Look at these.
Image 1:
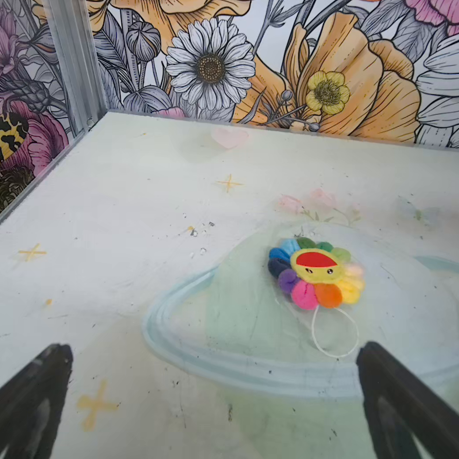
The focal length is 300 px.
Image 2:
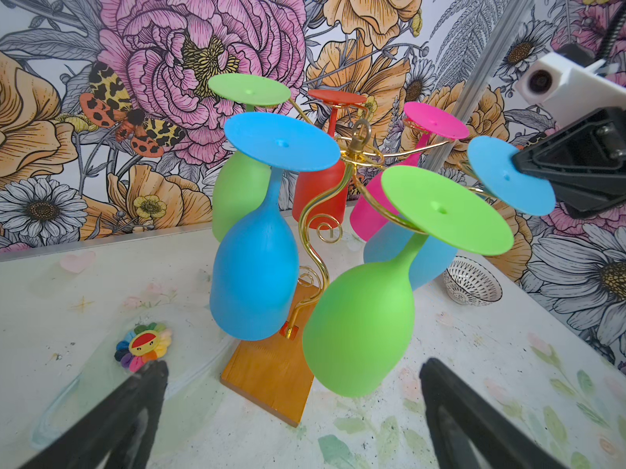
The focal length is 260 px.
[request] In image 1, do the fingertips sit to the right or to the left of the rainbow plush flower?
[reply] left
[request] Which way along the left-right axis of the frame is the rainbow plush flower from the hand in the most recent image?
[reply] left
